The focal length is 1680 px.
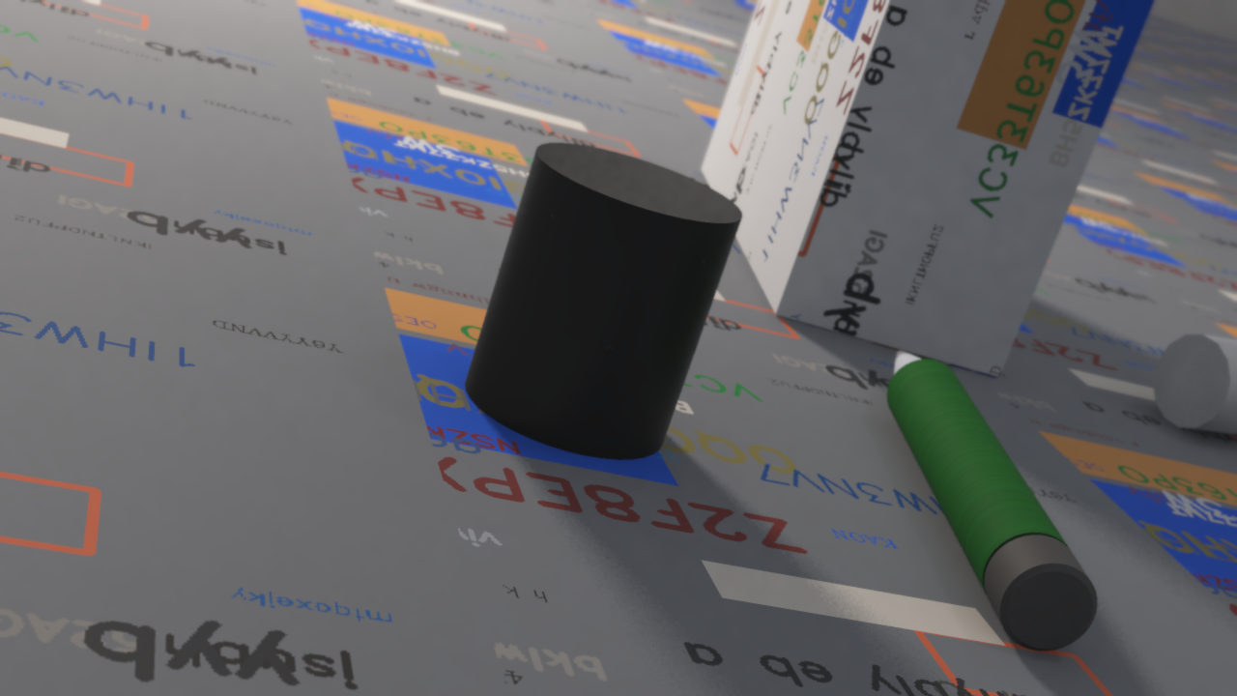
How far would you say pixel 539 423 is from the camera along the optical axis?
295 mm

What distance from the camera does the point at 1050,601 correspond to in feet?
0.90

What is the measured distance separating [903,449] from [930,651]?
0.307 ft

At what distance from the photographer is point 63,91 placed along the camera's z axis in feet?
1.35

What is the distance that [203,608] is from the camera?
211mm

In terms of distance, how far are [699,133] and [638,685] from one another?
41.9cm

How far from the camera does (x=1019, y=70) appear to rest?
1.325 ft

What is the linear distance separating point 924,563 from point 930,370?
70 millimetres

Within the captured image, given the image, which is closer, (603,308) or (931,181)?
(603,308)

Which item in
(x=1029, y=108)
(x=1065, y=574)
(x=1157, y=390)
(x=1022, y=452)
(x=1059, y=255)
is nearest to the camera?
(x=1065, y=574)

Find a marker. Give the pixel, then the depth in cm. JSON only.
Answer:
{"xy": [991, 508], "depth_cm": 29.6}

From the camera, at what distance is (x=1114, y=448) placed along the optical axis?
407 mm

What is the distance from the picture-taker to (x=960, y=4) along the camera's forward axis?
1.304 feet

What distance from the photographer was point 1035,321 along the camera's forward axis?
508 millimetres

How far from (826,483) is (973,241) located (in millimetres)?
120

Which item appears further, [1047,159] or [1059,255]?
[1059,255]

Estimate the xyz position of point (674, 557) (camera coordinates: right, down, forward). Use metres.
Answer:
(0.009, 0.033, 0.269)

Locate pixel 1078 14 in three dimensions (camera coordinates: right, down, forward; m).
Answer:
(0.110, -0.079, 0.401)
